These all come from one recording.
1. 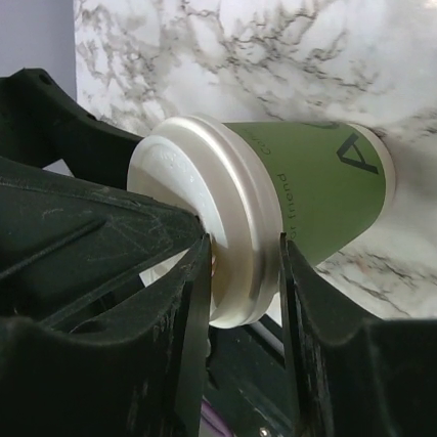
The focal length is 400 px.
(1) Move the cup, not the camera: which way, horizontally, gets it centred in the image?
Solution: left
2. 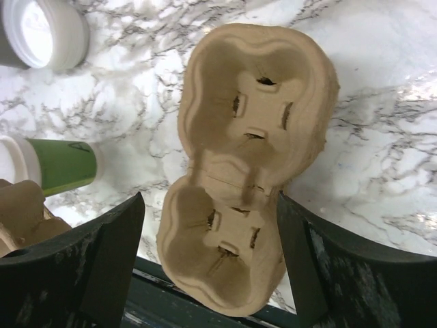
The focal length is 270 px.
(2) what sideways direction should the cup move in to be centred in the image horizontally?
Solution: right
